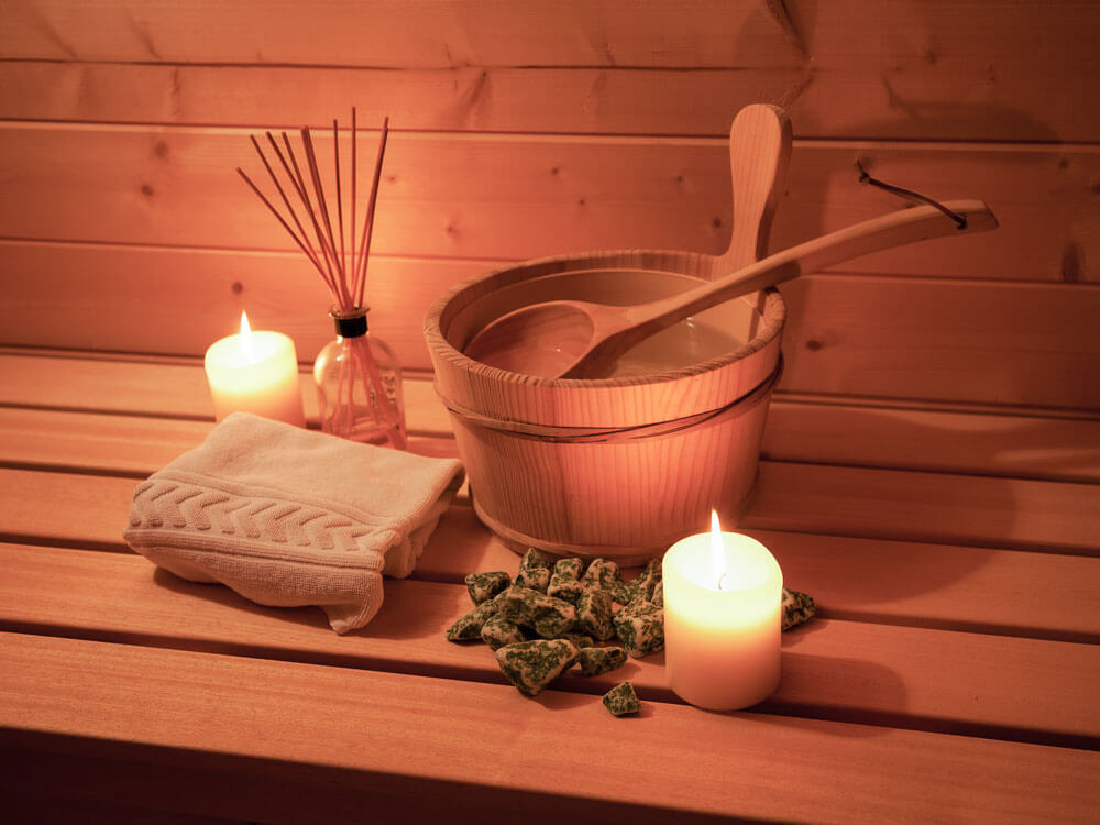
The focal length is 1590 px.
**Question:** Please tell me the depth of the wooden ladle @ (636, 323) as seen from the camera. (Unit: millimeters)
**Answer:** 1072 mm

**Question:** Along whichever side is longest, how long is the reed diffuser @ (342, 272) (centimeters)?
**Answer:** 24.3 cm

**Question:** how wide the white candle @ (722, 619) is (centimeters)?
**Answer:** 6.7 cm

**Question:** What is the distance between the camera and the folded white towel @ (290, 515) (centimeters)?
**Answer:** 103.2 cm

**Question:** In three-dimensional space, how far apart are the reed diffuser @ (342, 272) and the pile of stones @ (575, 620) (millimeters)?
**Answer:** 316 mm

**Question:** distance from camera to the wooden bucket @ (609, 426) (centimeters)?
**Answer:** 97.8 cm

